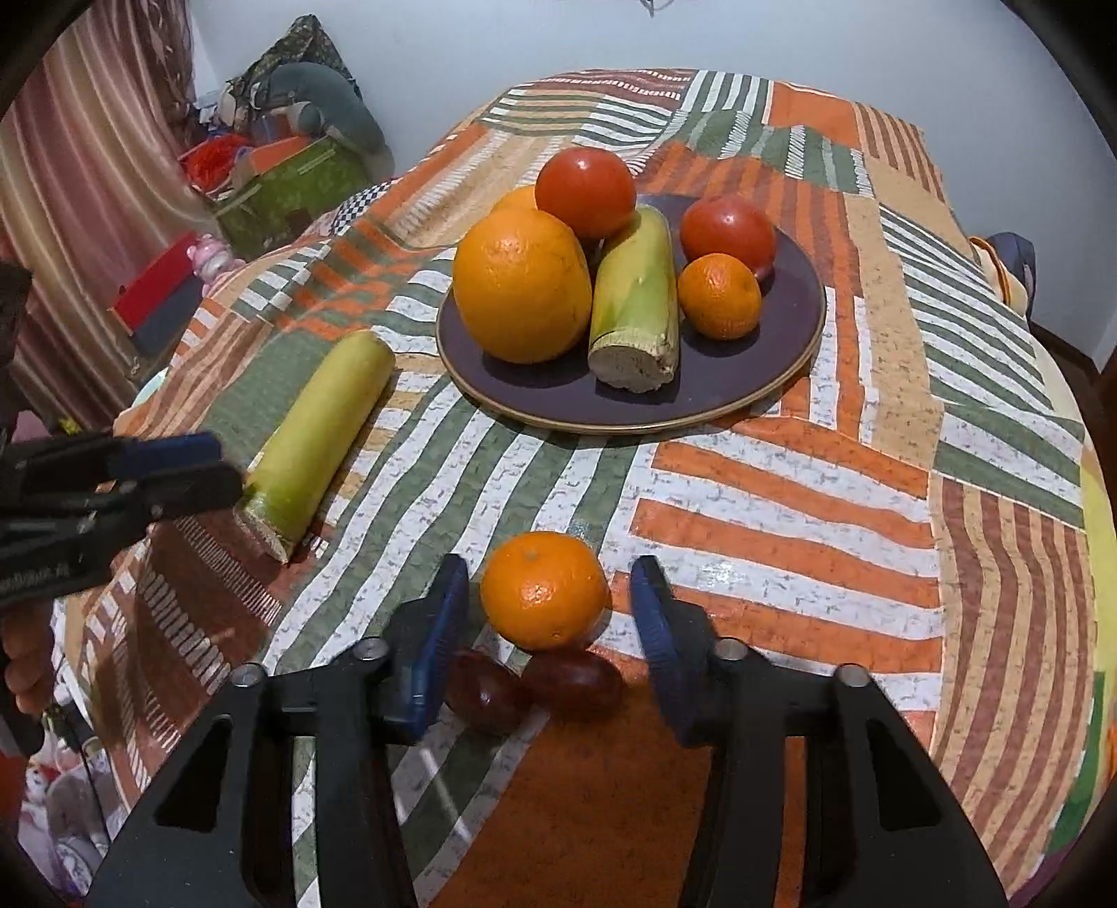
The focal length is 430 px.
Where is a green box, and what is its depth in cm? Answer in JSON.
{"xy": [273, 209], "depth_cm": 100.9}
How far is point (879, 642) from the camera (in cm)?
9.4
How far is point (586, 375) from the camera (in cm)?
17.7
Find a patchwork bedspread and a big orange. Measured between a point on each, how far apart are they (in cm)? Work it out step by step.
Patchwork bedspread: pixel (909, 515), depth ~ 11.7 cm
Big orange: pixel (544, 587), depth ~ 10.2 cm
Gap across the image ~ 13.5 cm
Depth gap = 11.7 - 10.2 = 1.5 cm
Straight-line distance = sqrt(gap across the image**2 + depth gap**2) = sqrt(13.5**2 + 1.5**2) = 13.6 cm
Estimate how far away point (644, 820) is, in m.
0.080
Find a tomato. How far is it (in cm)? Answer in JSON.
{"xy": [587, 187], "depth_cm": 15.6}
